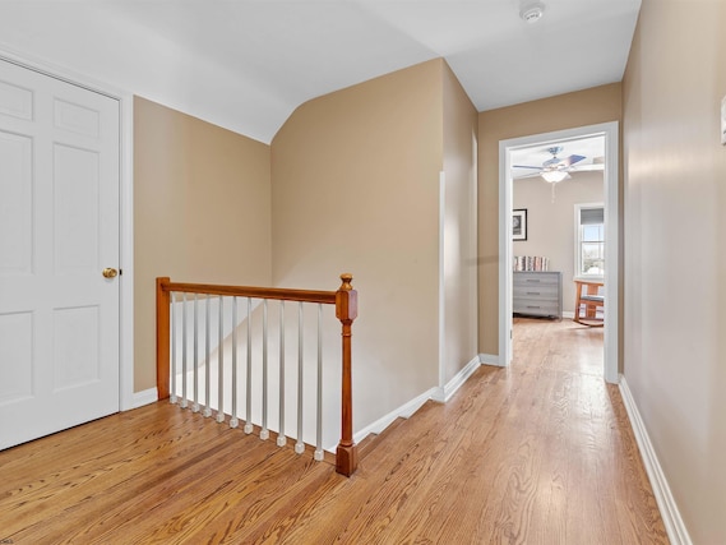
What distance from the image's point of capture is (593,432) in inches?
83.2

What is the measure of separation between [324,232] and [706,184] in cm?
253

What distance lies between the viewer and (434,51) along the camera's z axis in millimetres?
2570

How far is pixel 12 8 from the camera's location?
1866 millimetres

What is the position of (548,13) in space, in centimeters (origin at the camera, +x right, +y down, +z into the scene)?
(109, -152, 217)

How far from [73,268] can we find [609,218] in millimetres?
3750

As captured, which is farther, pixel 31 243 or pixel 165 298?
pixel 165 298

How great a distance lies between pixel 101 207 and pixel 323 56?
1.79 meters

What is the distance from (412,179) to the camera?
2.73 metres

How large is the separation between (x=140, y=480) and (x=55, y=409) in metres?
0.91

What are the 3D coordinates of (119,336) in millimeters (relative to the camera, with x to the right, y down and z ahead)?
(-1589, 416, 2441)

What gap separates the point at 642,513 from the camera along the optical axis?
1.44 meters

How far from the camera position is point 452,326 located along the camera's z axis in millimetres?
2828

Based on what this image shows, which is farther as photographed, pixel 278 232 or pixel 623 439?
pixel 278 232

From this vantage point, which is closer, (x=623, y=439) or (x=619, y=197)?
(x=623, y=439)

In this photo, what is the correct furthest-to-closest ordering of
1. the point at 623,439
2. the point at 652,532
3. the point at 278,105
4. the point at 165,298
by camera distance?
the point at 278,105 → the point at 165,298 → the point at 623,439 → the point at 652,532

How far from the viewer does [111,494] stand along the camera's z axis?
62.6 inches

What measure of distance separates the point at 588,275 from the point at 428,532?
5.96 m

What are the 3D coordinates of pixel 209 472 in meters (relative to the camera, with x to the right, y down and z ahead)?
(-0.71, 0.93, 1.74)

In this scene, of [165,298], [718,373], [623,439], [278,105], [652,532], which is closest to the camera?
[718,373]

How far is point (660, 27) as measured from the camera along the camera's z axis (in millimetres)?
1637

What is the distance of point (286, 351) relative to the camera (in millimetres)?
3536

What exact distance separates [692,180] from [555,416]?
1.65m
